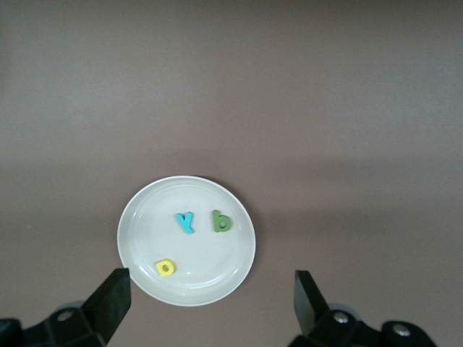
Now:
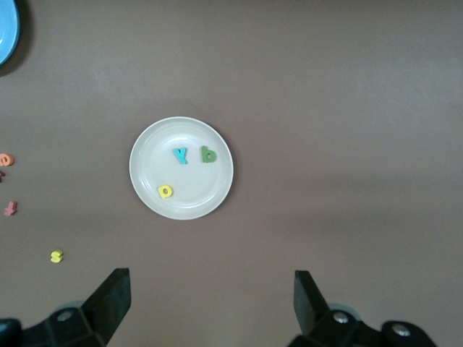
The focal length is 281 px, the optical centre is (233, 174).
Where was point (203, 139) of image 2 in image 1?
[215, 202]
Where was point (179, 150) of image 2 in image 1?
[182, 215]
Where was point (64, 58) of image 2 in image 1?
[30, 99]
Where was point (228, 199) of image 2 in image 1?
[250, 274]
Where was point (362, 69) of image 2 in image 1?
[424, 106]
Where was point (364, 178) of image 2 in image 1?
[427, 247]
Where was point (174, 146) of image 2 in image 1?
[176, 211]
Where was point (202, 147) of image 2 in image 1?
[214, 212]
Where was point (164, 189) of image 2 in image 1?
[164, 266]
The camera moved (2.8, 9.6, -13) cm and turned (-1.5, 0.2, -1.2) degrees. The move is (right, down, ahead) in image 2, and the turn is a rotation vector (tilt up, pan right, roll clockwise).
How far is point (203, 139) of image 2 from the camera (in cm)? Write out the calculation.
Same point in image 1: (215, 202)
Lens distortion: small
With the camera's turn undone = (215, 202) rotated by (1.5, -0.2, 1.2) degrees = (214, 194)
Disparity in y = 194 - 139 = 55 px
Pixels from centre = 194 - 174 = 20 px
Depth = (focal length × move down - pixels from centre × move ahead) / disparity = (281 × 9.6 - 20 × (-13)) / 55 = (2697.6 - (-260)) / 55 = 2957.6 / 55 = 53.8 cm
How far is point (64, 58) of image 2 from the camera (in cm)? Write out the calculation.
Same point in image 1: (30, 99)
Lens distortion: small
With the camera's turn undone = (30, 99) rotated by (1.5, -0.2, 1.2) degrees = (29, 87)
Disparity in x = 29 - 64 = -35 px
Pixels from centre = 29 - 233 = -204 px
Depth = (focal length × move right - pixels from centre × move ahead) / disparity = (281 × 2.8 - (-204) × (-13)) / (-35) = (786.8 - 2652) / (-35) = -1865.2 / (-35) = 53.3 cm
